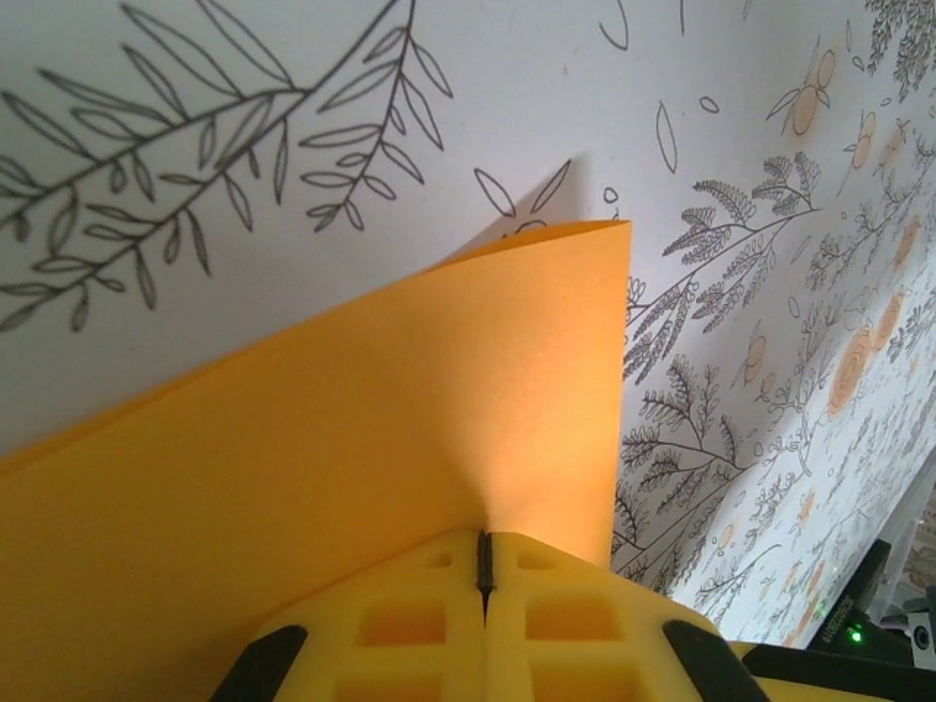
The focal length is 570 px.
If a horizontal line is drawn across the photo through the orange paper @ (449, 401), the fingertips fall below it.
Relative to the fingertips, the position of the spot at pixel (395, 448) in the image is higher.
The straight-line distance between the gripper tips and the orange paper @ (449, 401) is 32 mm.
